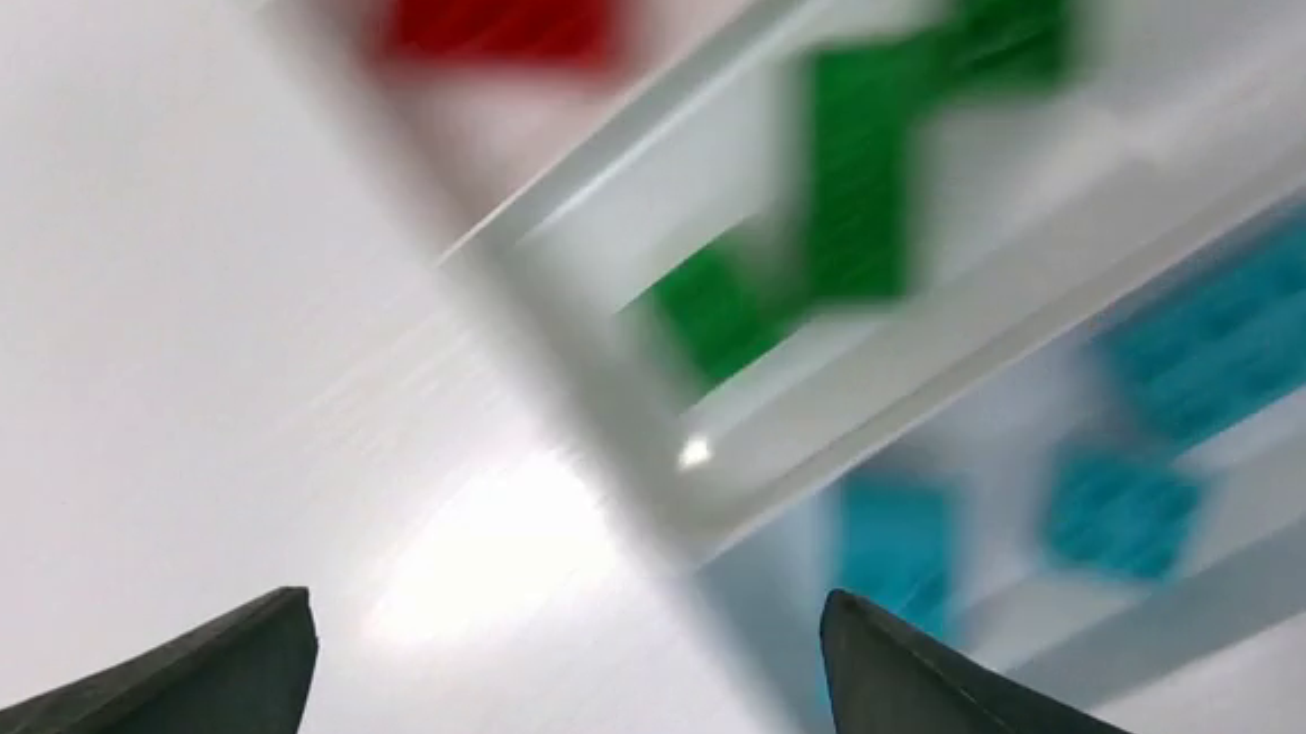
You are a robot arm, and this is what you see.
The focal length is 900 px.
Question: In the picture, if the green brick at pixel x=868, y=94 slid a little to the left, would the sideways gap between the green brick at pixel x=868, y=94 and the adjoining red plastic brick at pixel x=459, y=10 widen?
Answer: no

Question: Shove the green brick at pixel x=868, y=94 away from the adjoining red plastic brick at pixel x=459, y=10: does it go right or left in this picture?
Answer: right

